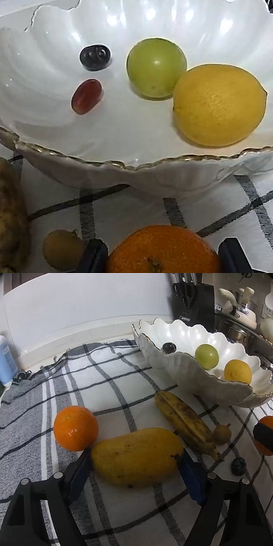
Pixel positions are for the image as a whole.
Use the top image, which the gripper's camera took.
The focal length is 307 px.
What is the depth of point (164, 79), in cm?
22.7
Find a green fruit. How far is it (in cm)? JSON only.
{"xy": [157, 68], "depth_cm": 22.5}
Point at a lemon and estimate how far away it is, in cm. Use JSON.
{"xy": [219, 105], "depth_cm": 18.0}
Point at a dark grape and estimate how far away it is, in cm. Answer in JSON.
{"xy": [95, 56], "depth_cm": 27.5}
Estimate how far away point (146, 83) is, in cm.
23.2
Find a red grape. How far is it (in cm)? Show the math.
Position in the image: (87, 96)
Edge pixels: (73, 109), (100, 82)
Size in the image = √((100 - 73)² + (109 - 82)²) = 38 px
Physical size ≈ 3.1 cm
Depth = focal length × physical size / size in the image = 307 × 3.1 / 38 = 25.0 cm
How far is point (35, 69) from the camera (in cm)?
25.7
